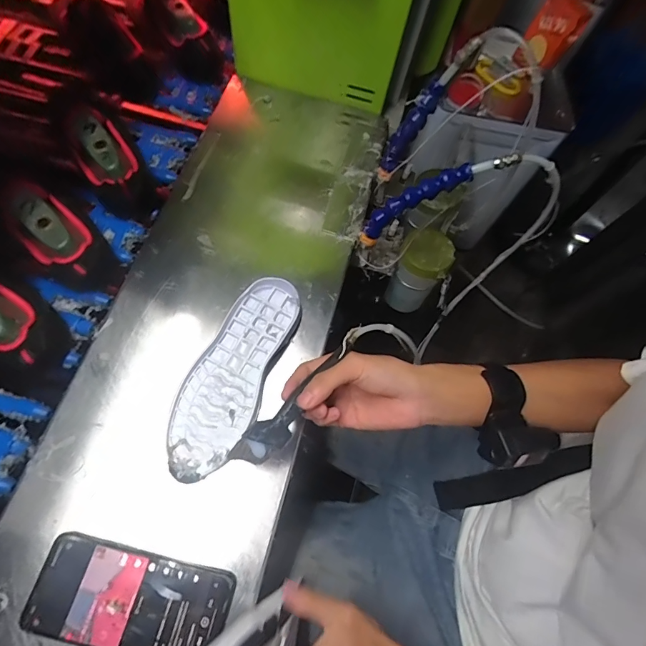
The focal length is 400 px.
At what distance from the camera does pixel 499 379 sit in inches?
14.79

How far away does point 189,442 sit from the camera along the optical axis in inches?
15.34

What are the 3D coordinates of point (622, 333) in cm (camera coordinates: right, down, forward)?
(68.4, 2.4, 90.8)

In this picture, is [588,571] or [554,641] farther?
[554,641]

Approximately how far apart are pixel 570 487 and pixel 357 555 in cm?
25.9

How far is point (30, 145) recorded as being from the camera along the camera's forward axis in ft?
1.837

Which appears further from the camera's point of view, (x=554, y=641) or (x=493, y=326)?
(x=493, y=326)

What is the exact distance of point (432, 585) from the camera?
45.5cm

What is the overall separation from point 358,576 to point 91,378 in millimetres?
379

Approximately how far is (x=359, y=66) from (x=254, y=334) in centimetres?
39.5

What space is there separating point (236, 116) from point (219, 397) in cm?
47.1

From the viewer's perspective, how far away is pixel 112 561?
34.5 centimetres

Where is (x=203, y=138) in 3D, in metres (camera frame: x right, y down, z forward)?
(-0.162, -0.250, 0.539)

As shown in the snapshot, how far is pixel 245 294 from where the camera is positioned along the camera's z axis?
1.446ft

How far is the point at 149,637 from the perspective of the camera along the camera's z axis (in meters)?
0.329

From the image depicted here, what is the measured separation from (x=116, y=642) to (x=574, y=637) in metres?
0.364

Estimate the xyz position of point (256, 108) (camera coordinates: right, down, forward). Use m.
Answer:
(-0.101, -0.325, 0.603)

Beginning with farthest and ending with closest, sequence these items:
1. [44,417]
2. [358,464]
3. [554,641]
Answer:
[358,464], [44,417], [554,641]

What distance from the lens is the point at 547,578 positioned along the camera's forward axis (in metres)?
0.369

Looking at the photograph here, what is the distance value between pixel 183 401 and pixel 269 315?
0.420ft

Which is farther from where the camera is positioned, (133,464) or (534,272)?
(534,272)

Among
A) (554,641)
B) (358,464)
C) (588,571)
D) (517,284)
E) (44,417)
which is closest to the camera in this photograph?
(588,571)

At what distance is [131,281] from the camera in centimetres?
46.0
